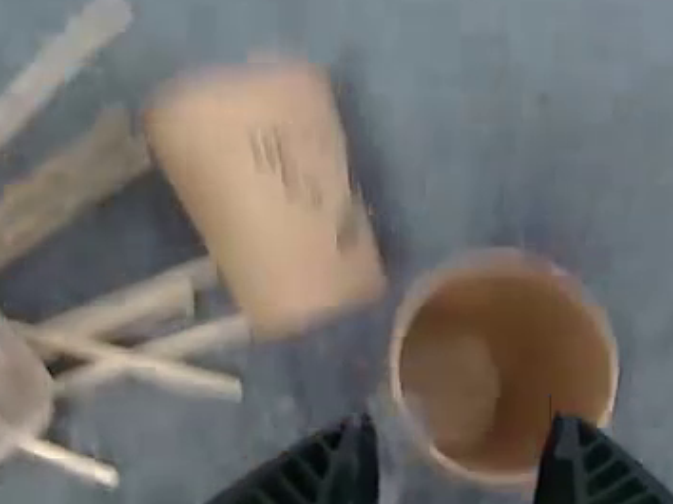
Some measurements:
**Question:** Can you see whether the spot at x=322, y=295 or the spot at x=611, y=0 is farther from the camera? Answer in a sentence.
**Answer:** Between the spot at x=322, y=295 and the spot at x=611, y=0, the one lying at greater depth is the spot at x=611, y=0.

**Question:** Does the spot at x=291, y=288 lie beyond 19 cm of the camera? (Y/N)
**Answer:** Y

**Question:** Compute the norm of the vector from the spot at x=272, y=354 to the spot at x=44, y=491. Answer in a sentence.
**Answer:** From the spot at x=272, y=354 to the spot at x=44, y=491 it is 9.2 cm.

